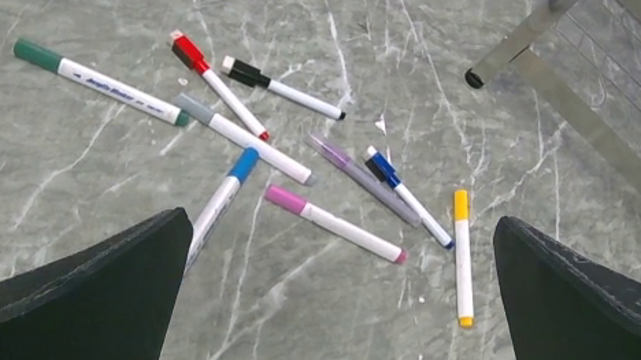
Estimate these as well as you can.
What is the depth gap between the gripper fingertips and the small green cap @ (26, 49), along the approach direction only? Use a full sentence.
The approach-axis offset between the TCP and the small green cap @ (26, 49) is 20.8 centimetres.

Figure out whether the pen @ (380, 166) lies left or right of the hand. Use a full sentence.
The pen @ (380, 166) is positioned to the gripper's right.

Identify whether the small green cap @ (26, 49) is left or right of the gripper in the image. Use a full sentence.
The side of the gripper that the small green cap @ (26, 49) is on is the left.

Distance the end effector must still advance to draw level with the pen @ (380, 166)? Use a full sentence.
The fingertips would draw level with the pen @ (380, 166) after a forward move of 20.6 centimetres.

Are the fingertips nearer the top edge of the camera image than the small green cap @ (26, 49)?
No.

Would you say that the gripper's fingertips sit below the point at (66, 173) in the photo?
Yes.

